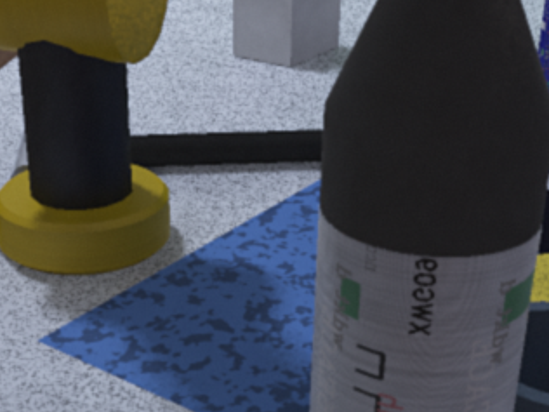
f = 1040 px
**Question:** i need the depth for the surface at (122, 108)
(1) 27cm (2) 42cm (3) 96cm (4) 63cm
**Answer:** 4

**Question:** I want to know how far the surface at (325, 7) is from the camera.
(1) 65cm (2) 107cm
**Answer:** 2

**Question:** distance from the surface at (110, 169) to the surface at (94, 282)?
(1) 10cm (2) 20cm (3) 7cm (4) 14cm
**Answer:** 3

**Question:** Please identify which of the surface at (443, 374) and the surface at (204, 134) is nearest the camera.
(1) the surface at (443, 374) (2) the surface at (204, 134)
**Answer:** 1

